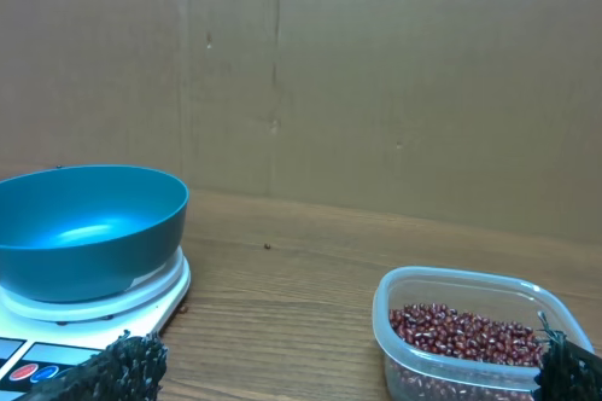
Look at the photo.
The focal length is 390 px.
> How much does the wrist need to advance for the fingertips to be even with the white scale at (x=35, y=337)? No need to be exact.
About 16 centimetres.
> How much does the wrist need to advance for the fingertips to be even with the blue bowl at (x=77, y=227)? No need to be exact.
About 28 centimetres.
> Is it a move to the right to line the TCP up with the white scale at (x=35, y=337)?
No.
> Tell me whether the blue bowl at (x=77, y=227) is left or right of the end effector.
Left.
